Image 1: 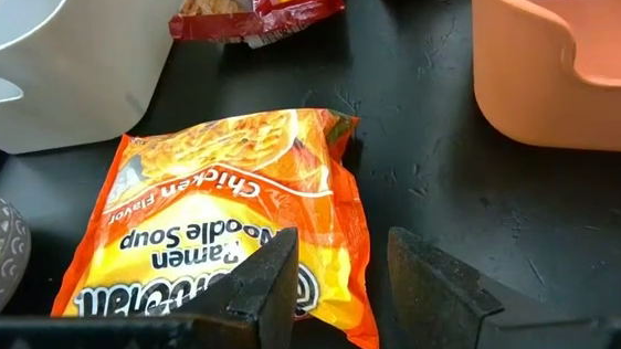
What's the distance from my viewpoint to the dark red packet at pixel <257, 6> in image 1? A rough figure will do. The dark red packet at pixel <257, 6> in image 1 has a depth from the camera of 23 centimetres.
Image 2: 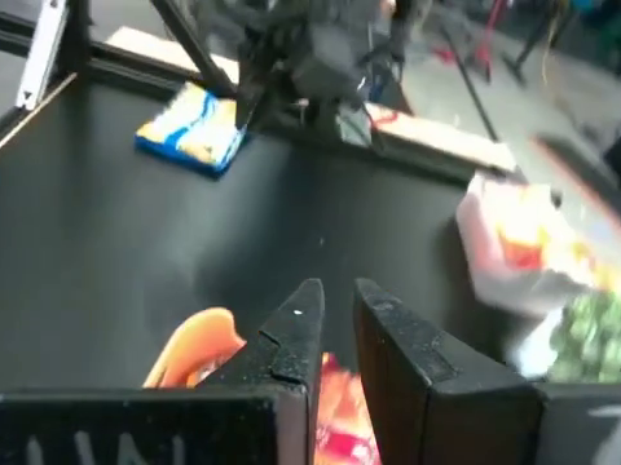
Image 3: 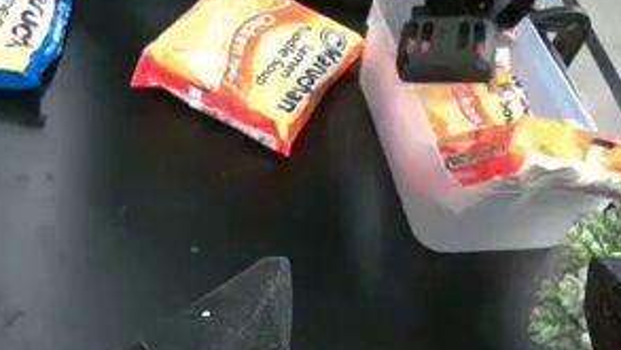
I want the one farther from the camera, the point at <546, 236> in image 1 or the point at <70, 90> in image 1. Ranking the point at <546, 236> in image 1 and the point at <70, 90> in image 1 by depth, the farther comes out as the point at <70, 90> in image 1.
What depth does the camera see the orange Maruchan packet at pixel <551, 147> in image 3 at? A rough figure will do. The distance from the camera to the orange Maruchan packet at pixel <551, 147> in image 3 is 32 centimetres.
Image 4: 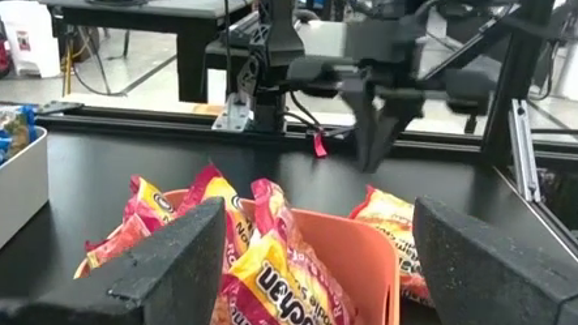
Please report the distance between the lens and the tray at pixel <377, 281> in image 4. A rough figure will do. The photo places the tray at pixel <377, 281> in image 4 at a depth of 33 centimetres.
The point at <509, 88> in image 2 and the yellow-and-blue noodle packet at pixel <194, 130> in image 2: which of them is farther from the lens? Of the point at <509, 88> in image 2 and the yellow-and-blue noodle packet at pixel <194, 130> in image 2, the one sitting further away is the point at <509, 88> in image 2.
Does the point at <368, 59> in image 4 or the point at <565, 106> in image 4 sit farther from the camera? Comparing the point at <565, 106> in image 4 and the point at <368, 59> in image 4, the more distant object is the point at <565, 106> in image 4.
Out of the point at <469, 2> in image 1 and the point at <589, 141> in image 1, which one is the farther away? Depth comparison of the point at <469, 2> in image 1 and the point at <589, 141> in image 1: the farther is the point at <469, 2> in image 1.
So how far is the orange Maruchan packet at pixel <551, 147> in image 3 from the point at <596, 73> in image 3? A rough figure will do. The distance separating the orange Maruchan packet at pixel <551, 147> in image 3 and the point at <596, 73> in image 3 is roughly 207 centimetres.
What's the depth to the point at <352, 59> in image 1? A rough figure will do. The range from the camera to the point at <352, 59> in image 1 is 23 centimetres.
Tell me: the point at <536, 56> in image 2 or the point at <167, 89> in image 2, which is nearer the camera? Of the point at <167, 89> in image 2 and the point at <536, 56> in image 2, the one nearer the lens is the point at <167, 89> in image 2.
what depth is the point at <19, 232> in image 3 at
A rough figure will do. The estimated depth of the point at <19, 232> in image 3 from the camera is 36 centimetres.
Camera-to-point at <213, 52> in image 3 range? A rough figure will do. In camera coordinates, the point at <213, 52> in image 3 has a depth of 44 centimetres.
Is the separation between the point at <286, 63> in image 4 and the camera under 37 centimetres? No
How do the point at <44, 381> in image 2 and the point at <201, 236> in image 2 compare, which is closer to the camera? Comparing how far the point at <44, 381> in image 2 and the point at <201, 236> in image 2 are from the camera, the nearer is the point at <44, 381> in image 2.
